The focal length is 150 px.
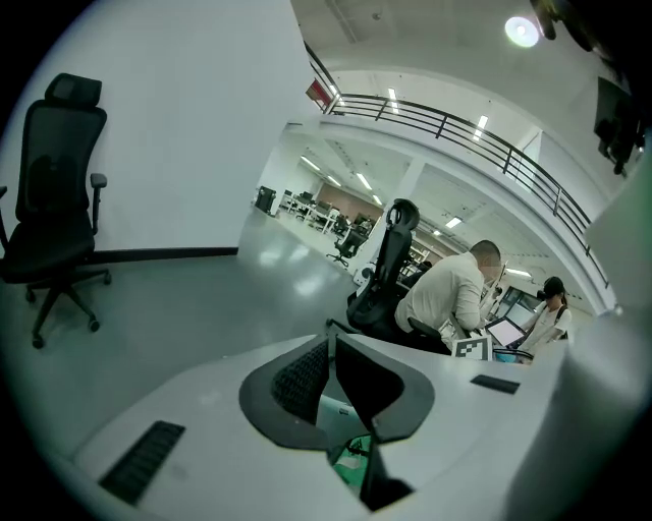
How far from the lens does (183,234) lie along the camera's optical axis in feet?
2.473

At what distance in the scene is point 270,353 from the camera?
0.257ft

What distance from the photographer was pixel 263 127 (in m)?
0.768

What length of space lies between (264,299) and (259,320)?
175 mm

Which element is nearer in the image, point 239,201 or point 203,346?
point 203,346

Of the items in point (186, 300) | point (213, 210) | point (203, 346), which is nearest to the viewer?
point (203, 346)

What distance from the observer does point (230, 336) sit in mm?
647

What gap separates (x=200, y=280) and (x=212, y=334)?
0.370 m

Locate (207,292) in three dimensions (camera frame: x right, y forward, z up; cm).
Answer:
(-66.8, 75.5, -17.1)

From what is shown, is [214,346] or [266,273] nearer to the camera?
[214,346]

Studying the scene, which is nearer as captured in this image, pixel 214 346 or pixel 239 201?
pixel 214 346

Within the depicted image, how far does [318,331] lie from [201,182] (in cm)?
118.3

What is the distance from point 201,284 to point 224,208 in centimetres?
52.1

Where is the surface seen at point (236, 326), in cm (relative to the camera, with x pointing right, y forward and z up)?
(-45.4, 71.2, -33.3)

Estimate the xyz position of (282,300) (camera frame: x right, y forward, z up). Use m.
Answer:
(-0.291, 1.061, -0.271)

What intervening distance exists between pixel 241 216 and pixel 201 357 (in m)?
0.949

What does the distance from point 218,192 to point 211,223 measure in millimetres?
210

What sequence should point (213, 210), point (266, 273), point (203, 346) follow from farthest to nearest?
1. point (266, 273)
2. point (213, 210)
3. point (203, 346)

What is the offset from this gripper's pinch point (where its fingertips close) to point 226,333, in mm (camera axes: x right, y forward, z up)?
(-485, 537, -295)

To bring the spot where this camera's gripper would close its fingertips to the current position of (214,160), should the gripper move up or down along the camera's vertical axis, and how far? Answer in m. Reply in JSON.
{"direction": "up", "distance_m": 0.646}

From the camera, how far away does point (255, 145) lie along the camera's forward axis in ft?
2.640

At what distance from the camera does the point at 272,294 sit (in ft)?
3.466

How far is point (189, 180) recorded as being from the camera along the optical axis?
2.063 feet

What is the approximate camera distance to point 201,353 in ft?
1.635

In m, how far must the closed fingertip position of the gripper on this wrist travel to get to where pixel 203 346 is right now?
0.754

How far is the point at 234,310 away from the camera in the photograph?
0.779 meters
